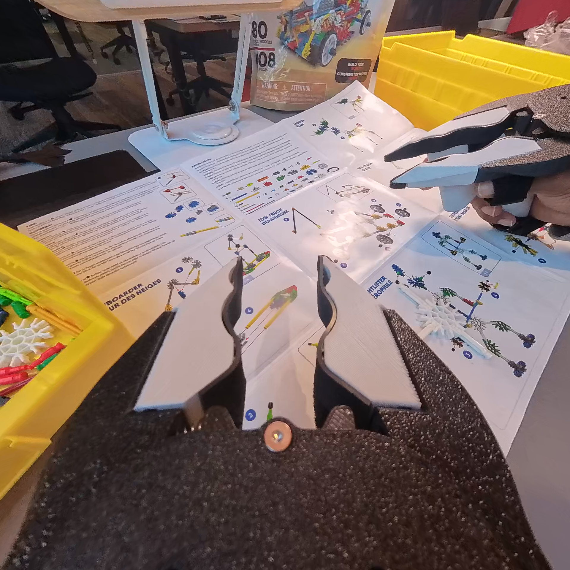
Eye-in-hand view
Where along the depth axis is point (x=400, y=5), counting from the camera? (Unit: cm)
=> Its depth is about 238.9 centimeters.
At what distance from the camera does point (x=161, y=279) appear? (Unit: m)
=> 0.220 meters from the camera.
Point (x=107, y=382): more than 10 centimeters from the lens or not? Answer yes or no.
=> no
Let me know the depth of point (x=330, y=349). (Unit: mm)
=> It's about 78 millimeters away.
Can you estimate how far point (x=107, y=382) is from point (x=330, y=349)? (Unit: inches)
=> I get 2.6 inches.
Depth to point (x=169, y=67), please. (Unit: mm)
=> Its depth is about 2490 millimeters.
